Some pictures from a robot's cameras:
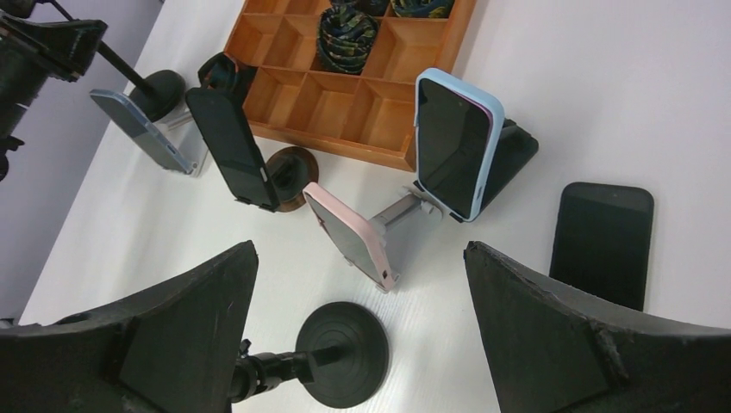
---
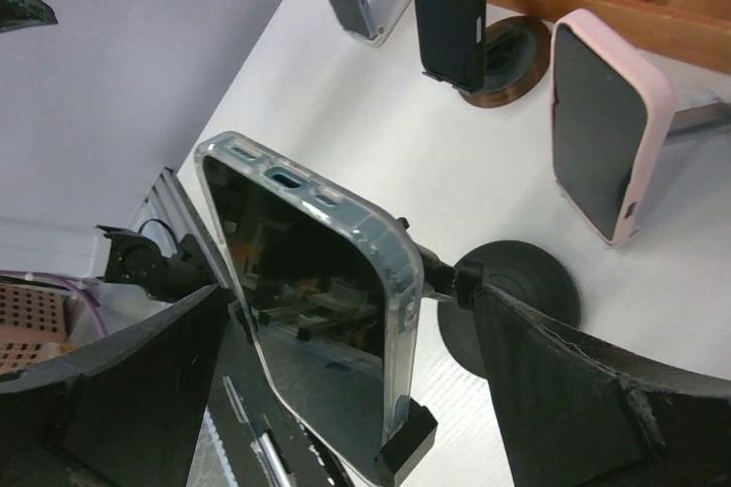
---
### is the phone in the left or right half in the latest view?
right

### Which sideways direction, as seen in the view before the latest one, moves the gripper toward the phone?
right

